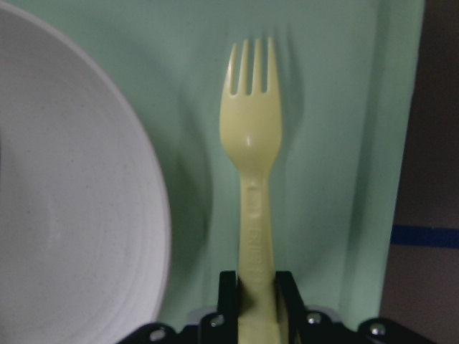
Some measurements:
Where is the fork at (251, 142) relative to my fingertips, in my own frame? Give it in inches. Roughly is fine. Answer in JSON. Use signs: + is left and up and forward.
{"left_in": 0, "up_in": 3, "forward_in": 0}
